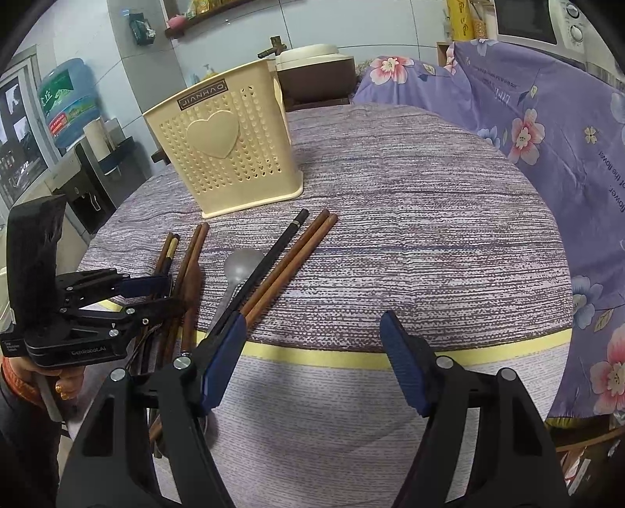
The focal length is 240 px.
Taking depth into account, the surface at (499,219) and the surface at (357,404) are 21 centimetres apart.
In the depth comparison of the surface at (295,102) and the surface at (499,219), the closer one is the surface at (499,219).
Relative to the camera, the surface at (280,79) sits at a depth of 60 centimetres.
Relative to the camera, the surface at (141,207) sits at a depth of 38 centimetres.
The estimated depth of the surface at (357,404) from the camera is 12 centimetres.
